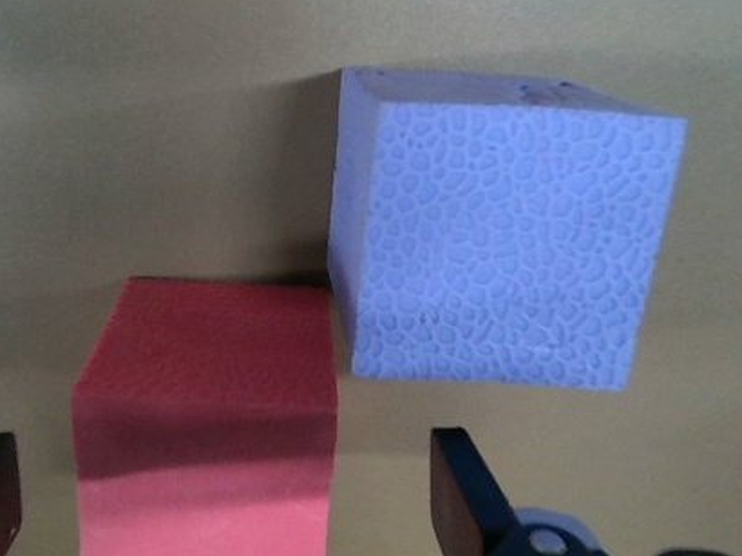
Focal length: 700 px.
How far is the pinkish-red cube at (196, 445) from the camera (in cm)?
15.3
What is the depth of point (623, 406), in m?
0.218
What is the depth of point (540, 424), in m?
0.220
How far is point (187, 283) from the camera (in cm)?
20.6
